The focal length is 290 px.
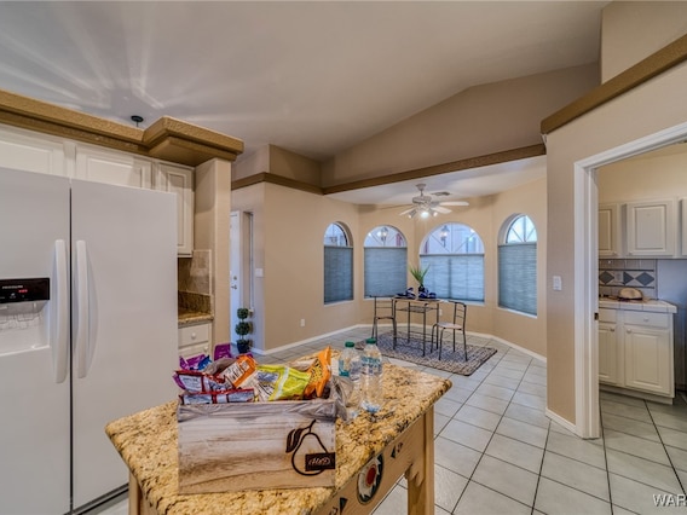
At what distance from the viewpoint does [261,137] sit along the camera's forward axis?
4.01 meters

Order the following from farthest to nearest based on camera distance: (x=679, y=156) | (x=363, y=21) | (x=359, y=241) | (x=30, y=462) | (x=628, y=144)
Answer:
(x=359, y=241), (x=679, y=156), (x=363, y=21), (x=628, y=144), (x=30, y=462)

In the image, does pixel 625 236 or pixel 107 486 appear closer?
pixel 107 486

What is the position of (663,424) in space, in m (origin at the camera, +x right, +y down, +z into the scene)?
(2.57, 1.35, 2.44)

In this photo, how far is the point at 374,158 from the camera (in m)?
4.54

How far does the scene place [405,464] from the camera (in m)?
1.04

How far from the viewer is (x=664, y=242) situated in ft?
9.64

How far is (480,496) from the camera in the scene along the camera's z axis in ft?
5.70

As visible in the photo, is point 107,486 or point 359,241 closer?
point 107,486

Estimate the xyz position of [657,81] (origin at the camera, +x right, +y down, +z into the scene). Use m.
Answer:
(1.83, -1.03, 1.77)

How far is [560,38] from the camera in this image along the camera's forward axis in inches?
109

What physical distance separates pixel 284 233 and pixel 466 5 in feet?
10.5

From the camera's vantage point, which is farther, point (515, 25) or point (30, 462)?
point (515, 25)

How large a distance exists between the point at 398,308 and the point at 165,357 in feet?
13.6

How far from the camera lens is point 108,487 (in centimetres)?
157

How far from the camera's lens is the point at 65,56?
2.24m

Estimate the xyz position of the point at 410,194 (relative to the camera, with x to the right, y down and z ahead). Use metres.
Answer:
(1.09, -1.06, 4.88)

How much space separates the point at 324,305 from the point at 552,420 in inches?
132

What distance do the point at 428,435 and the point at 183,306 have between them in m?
2.25

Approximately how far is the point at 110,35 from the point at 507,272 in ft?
18.0

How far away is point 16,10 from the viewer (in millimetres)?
1844

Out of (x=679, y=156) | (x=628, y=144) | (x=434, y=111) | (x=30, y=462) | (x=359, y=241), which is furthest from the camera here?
(x=359, y=241)

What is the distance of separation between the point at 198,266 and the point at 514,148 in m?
3.60
